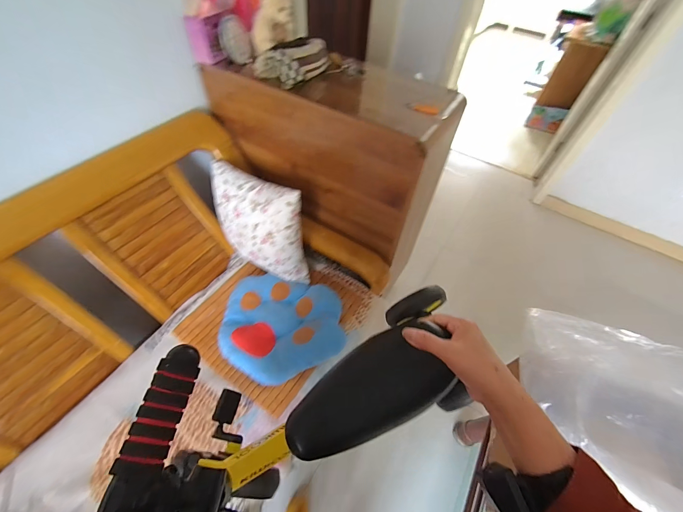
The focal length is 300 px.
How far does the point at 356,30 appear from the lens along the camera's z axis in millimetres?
1830

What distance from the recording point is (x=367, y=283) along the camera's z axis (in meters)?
1.06

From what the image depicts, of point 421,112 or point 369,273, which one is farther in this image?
point 369,273

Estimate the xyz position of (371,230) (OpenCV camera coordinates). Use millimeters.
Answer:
(101, -87, 1002)

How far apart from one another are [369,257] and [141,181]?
761mm

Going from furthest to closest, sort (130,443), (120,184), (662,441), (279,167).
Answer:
(279,167) > (120,184) > (662,441) > (130,443)

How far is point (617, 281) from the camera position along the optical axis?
6.255 feet

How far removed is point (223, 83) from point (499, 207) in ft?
6.19

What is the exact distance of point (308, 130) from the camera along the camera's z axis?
880 mm

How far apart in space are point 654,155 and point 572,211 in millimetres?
454

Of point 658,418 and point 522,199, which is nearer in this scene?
point 658,418

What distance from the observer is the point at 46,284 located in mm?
807

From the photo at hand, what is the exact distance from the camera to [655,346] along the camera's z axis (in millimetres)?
716

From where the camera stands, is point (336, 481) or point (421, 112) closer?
point (421, 112)

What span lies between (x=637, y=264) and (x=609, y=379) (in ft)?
5.24

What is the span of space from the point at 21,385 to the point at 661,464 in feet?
4.84

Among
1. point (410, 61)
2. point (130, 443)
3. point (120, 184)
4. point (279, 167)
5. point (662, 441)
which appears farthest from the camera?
point (410, 61)

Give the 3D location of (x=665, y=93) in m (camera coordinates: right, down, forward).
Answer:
(1.576, -0.789, 1.448)

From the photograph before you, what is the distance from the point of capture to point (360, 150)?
0.82 meters

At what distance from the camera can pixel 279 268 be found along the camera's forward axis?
3.279 feet

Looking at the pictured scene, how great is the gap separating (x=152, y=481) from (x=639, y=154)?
2429mm

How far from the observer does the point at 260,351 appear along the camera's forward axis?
2.905ft

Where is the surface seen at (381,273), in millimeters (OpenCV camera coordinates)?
(142, 60, 1046)
